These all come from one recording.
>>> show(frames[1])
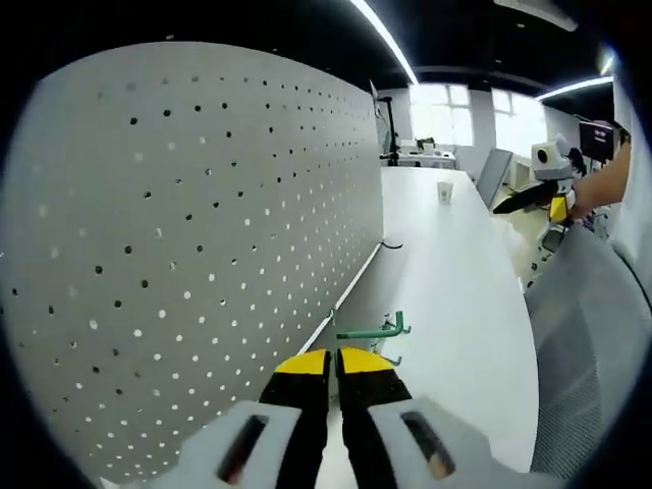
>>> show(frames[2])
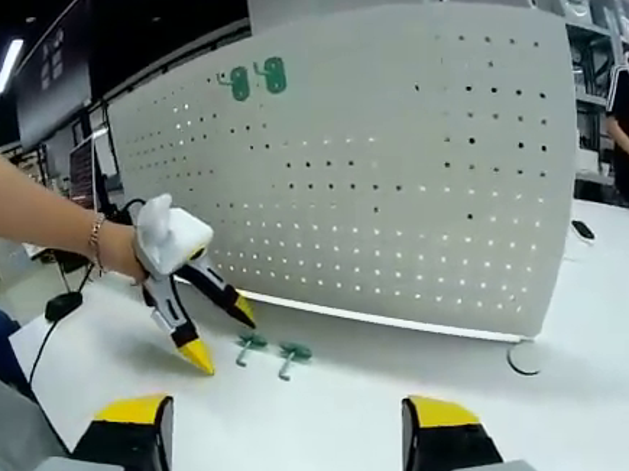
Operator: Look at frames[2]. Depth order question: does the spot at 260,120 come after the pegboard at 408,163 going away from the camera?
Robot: yes
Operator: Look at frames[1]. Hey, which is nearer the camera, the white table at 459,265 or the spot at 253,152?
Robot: The spot at 253,152 is closer to the camera.
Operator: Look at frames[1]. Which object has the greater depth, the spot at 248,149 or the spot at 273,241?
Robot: the spot at 273,241
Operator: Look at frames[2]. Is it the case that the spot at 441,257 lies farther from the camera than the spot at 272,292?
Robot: no
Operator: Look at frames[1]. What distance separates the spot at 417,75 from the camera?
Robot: Close to 3709mm.
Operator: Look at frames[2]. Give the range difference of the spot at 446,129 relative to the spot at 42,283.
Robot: Something like -1993mm.
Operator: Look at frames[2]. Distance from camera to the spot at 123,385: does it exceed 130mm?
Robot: yes
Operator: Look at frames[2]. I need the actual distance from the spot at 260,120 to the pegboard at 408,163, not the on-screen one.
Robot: Roughly 179mm in a straight line.
